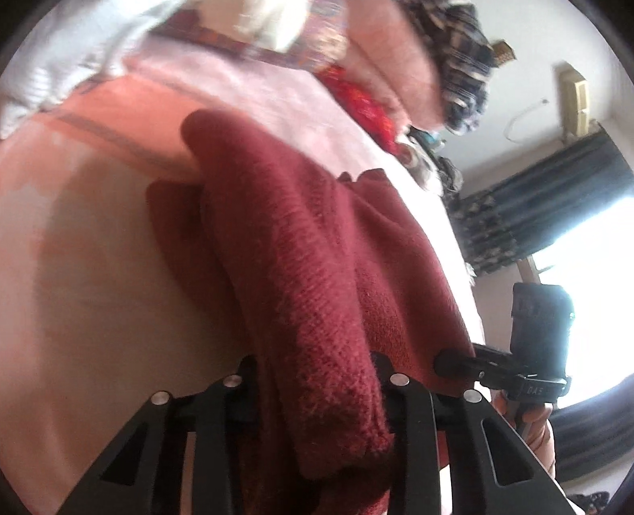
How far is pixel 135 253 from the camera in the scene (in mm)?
124

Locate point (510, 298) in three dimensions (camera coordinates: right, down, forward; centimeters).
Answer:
(175.5, 33.9, 170.7)

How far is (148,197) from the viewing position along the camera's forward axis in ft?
0.464

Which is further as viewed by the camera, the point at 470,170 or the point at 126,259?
the point at 470,170

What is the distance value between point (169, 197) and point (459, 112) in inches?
32.40

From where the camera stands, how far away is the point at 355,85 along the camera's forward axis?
551 millimetres

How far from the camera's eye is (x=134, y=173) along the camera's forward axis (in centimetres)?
13.8

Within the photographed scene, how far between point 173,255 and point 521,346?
12.38 inches

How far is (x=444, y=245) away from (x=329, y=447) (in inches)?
28.36

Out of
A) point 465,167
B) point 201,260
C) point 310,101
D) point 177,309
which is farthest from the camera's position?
point 465,167

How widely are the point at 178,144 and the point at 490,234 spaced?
2607mm

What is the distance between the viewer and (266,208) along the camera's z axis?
0.327 ft

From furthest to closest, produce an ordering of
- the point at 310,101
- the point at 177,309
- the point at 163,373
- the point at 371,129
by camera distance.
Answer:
1. the point at 371,129
2. the point at 310,101
3. the point at 177,309
4. the point at 163,373

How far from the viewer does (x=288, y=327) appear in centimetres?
8.3

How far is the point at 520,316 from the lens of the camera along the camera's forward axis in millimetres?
186

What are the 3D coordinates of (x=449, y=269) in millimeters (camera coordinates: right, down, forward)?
(369, 29, 617)

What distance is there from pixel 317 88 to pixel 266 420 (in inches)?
23.24

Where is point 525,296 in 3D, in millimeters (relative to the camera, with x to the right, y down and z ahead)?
(215, 37, 185)

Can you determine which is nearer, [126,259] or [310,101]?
[126,259]

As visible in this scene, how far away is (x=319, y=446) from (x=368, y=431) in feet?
0.053

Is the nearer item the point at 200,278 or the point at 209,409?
the point at 209,409

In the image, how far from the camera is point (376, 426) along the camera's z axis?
2.50 inches

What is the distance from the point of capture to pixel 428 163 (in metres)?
0.725
